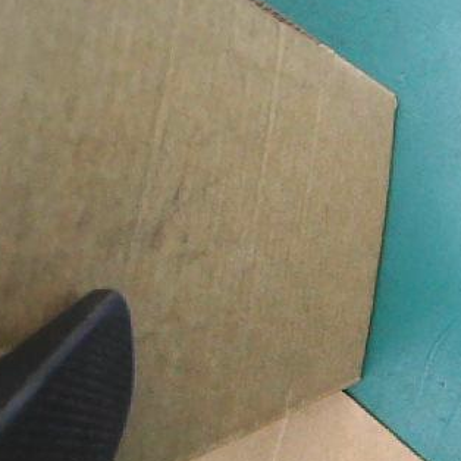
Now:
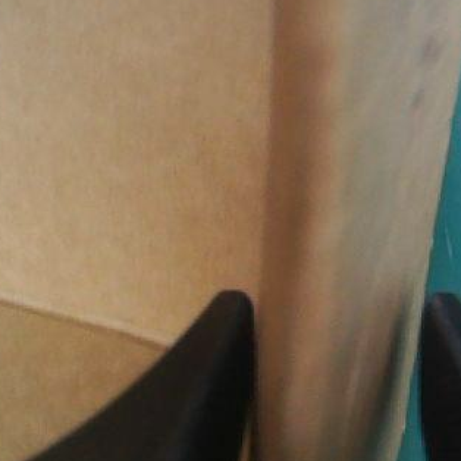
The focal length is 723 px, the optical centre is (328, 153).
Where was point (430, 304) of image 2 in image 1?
on the gripper
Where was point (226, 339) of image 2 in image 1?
on the gripper
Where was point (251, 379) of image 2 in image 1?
on the gripper
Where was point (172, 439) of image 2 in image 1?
on the gripper
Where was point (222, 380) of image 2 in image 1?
on the gripper
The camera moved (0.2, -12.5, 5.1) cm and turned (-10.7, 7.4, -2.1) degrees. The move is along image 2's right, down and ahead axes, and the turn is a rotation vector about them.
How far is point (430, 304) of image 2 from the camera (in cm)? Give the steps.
In image 1: it moves with the camera, so can't triangulate
Depth by eye ≈ 11.4 cm
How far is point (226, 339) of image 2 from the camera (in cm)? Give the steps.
In image 1: it moves with the camera, so can't triangulate
Depth by eye ≈ 10.0 cm
